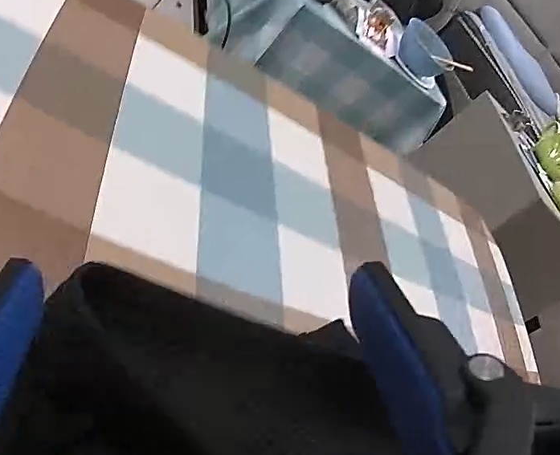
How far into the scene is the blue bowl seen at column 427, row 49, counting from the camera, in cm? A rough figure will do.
120 centimetres.

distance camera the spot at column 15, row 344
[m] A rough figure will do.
The camera is 0.09 metres from the spot at column 15, row 344.

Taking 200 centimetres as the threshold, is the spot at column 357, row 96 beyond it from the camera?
No.

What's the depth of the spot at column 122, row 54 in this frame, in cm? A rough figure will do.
35 centimetres or so.

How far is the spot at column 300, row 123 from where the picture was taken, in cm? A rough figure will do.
Maybe 48 centimetres.

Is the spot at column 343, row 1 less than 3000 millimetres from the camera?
Yes.

